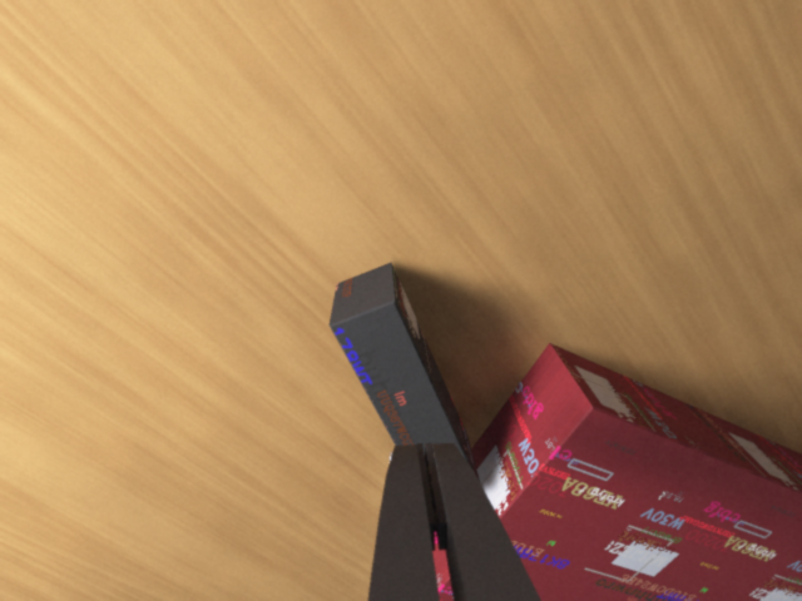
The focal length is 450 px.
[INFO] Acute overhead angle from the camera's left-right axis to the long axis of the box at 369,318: 68 deg
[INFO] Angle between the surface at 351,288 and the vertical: 0 deg
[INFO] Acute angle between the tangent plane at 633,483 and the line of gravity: 90 deg
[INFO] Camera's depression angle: 64 deg
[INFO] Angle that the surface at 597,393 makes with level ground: 90 deg
